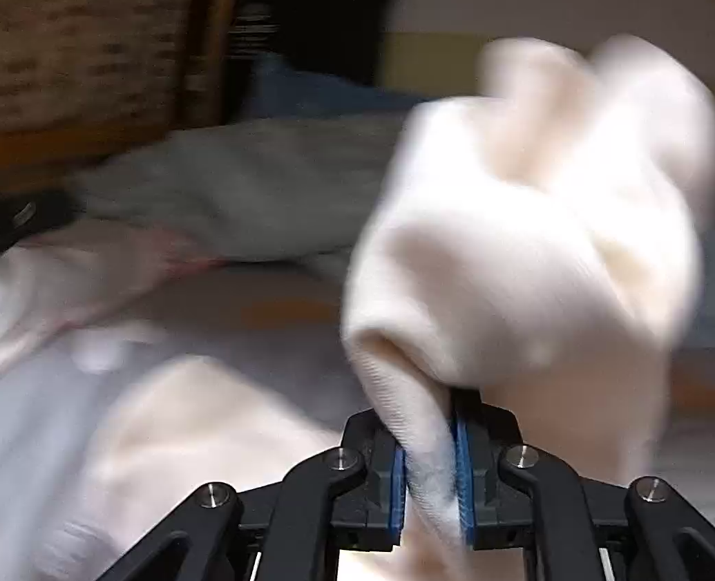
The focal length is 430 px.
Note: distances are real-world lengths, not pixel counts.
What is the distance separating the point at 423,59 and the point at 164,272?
821 millimetres

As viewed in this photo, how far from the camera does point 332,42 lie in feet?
3.33

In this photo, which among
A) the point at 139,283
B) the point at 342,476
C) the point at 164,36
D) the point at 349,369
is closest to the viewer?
the point at 342,476

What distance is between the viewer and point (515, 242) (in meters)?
0.08

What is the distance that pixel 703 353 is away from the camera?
1.678 ft

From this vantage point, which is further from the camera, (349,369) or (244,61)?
(244,61)

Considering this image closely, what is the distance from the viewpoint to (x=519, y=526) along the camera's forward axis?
0.06 meters

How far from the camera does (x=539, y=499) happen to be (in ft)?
0.21

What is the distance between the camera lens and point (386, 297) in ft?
0.30

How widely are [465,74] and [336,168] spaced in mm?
525

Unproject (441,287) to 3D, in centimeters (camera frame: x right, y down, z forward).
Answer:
(1.7, -0.1, 8.9)

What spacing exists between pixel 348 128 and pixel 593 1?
0.73 metres

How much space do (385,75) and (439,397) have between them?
112.7 cm

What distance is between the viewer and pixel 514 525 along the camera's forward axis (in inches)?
2.50

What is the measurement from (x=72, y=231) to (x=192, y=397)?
0.59 meters

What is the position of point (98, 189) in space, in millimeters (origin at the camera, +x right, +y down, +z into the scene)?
(-558, -199, 773)

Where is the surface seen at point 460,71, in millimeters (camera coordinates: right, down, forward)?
(249, -563, 979)

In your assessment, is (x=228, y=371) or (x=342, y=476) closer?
(x=342, y=476)

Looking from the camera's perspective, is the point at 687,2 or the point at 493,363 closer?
the point at 493,363

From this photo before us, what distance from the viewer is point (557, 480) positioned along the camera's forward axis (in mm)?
66

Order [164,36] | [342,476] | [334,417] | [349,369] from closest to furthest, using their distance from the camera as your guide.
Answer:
[342,476] → [334,417] → [349,369] → [164,36]

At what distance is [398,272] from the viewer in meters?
0.09

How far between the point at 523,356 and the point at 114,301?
0.65 metres
